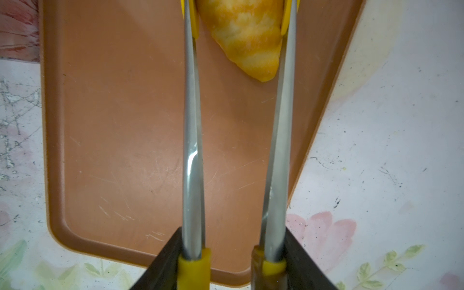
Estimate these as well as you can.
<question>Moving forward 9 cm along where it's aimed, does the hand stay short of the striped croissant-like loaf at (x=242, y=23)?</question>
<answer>Nope.</answer>
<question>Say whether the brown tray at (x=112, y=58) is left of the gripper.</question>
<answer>Yep.</answer>
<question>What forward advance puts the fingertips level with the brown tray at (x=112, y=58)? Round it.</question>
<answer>4 in forward.</answer>
